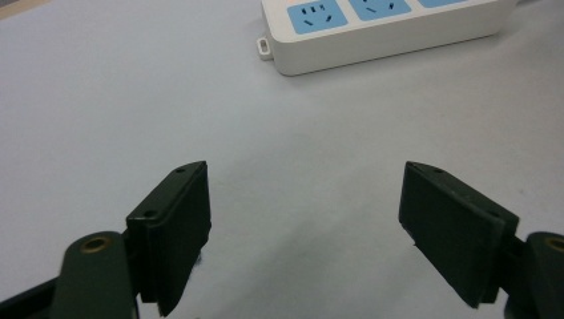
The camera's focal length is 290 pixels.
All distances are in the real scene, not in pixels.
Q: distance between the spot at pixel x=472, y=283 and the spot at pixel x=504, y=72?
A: 173 mm
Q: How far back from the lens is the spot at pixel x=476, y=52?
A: 197 mm
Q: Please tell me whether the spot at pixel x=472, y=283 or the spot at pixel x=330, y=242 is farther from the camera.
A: the spot at pixel x=330, y=242
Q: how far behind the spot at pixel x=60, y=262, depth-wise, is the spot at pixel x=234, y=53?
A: 79 mm
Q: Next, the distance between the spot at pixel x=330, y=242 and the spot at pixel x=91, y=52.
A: 254 mm
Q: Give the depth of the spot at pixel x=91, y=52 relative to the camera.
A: 247 mm
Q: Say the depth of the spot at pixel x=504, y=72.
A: 184 mm
